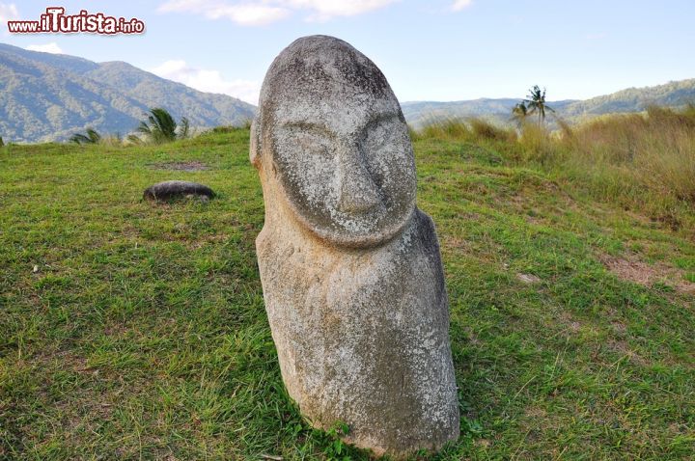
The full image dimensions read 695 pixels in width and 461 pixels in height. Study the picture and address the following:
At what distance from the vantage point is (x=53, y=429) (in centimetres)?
242

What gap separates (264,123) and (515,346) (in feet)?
7.12

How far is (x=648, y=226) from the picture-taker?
720 cm

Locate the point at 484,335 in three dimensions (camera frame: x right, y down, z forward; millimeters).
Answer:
(899, 689, 3572)

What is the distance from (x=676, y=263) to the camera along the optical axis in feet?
18.8

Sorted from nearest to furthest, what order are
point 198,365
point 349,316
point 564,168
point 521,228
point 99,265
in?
1. point 349,316
2. point 198,365
3. point 99,265
4. point 521,228
5. point 564,168

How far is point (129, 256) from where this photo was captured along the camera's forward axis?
3.88 m

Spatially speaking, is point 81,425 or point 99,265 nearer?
point 81,425

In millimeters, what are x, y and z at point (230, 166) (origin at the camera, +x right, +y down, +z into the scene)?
(-1791, -980, 8289)

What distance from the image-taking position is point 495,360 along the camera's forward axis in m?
3.29

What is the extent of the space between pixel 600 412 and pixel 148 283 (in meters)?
2.82

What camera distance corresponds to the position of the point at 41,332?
3016mm

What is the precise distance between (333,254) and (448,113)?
10.6 meters

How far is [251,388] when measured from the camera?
2.71 meters

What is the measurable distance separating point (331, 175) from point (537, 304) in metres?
2.54

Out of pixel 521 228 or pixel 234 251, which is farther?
pixel 521 228

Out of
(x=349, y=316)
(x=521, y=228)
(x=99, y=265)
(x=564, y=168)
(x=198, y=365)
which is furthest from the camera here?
(x=564, y=168)

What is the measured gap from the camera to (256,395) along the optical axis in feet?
8.73

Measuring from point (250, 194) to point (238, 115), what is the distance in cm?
924

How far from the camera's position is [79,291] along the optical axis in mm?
3387

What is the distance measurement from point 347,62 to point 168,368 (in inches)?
70.7

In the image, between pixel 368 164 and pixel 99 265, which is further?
pixel 99 265

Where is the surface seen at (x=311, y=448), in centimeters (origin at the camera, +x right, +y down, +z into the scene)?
(-16, 95, 235)
